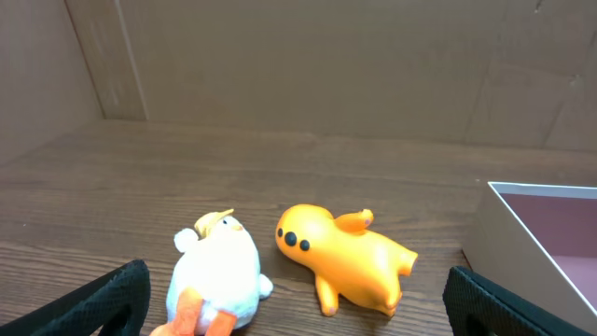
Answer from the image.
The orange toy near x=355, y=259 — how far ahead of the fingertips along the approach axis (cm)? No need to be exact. 13 cm
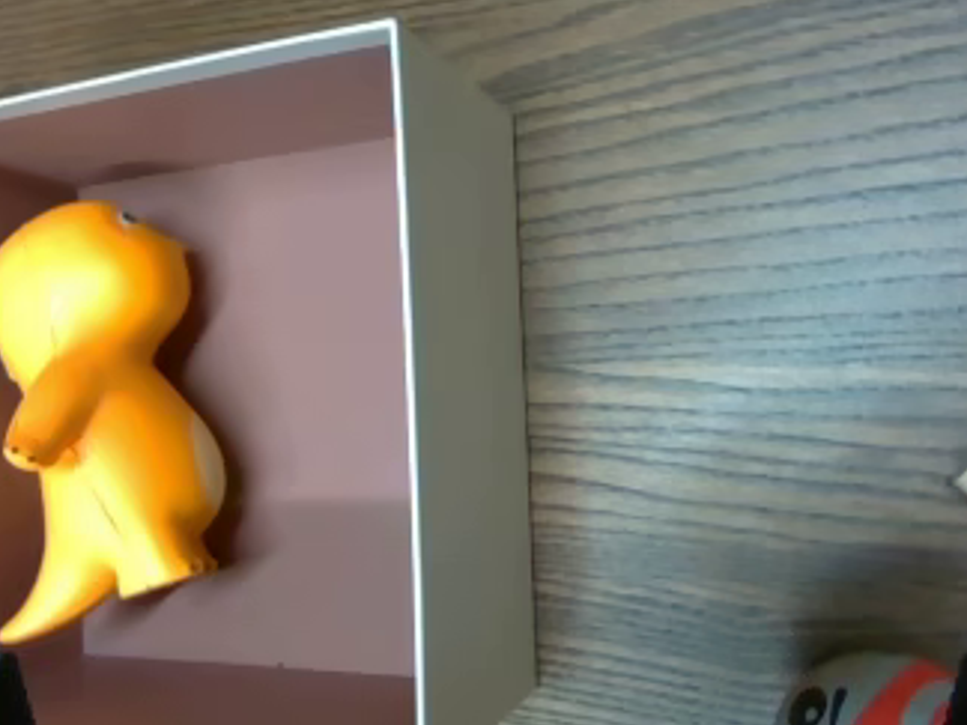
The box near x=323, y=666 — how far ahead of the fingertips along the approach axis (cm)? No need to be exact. 19 cm
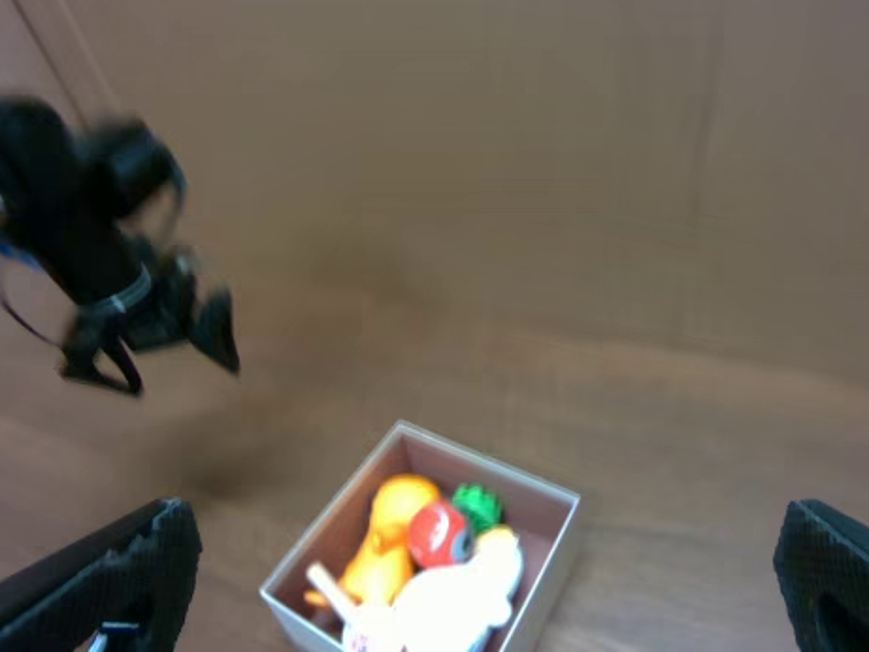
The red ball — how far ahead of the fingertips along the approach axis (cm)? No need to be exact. 31 cm
